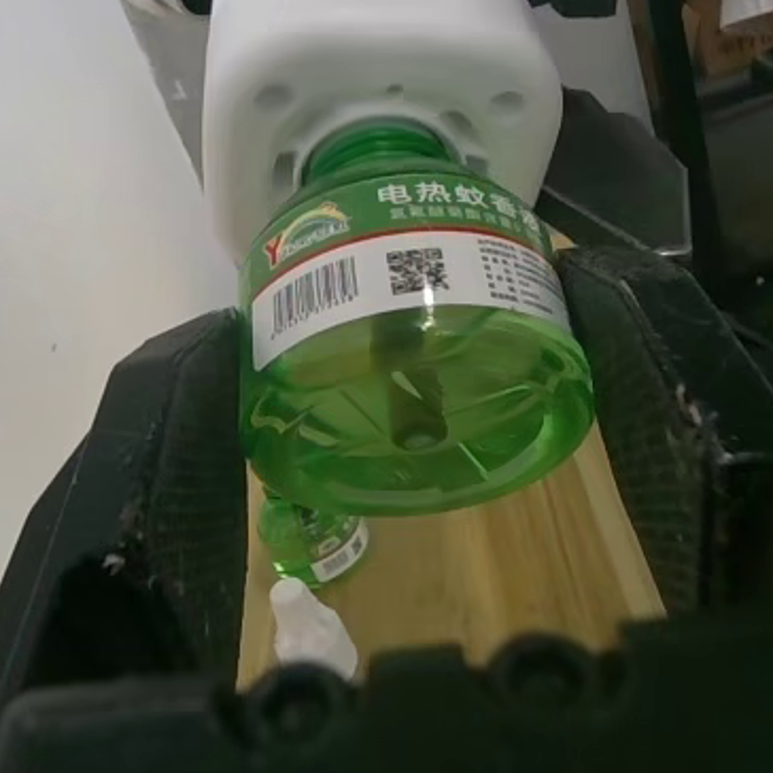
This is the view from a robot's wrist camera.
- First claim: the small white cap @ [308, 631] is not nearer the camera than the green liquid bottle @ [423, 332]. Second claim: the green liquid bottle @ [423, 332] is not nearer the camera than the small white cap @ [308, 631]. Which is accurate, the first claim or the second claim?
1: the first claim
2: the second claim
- 1
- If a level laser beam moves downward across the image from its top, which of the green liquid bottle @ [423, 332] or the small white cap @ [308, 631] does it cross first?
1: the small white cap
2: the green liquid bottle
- 2
